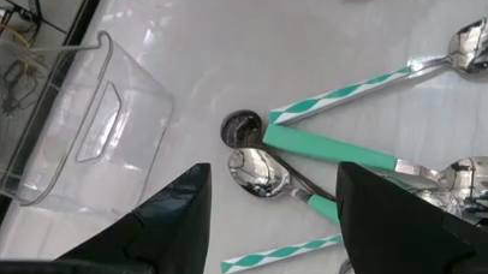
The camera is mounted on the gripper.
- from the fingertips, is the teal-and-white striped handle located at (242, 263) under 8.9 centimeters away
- Nope
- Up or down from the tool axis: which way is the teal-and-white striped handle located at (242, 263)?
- Down
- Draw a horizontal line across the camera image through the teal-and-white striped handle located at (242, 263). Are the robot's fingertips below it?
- Nope
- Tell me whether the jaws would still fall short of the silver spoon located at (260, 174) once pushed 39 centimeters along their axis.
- Nope
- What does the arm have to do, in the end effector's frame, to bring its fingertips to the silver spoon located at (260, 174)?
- 1.1 centimeters to the right, then 9.6 centimeters down, then 18.2 centimeters forward
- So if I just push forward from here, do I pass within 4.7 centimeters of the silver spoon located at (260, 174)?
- Nope
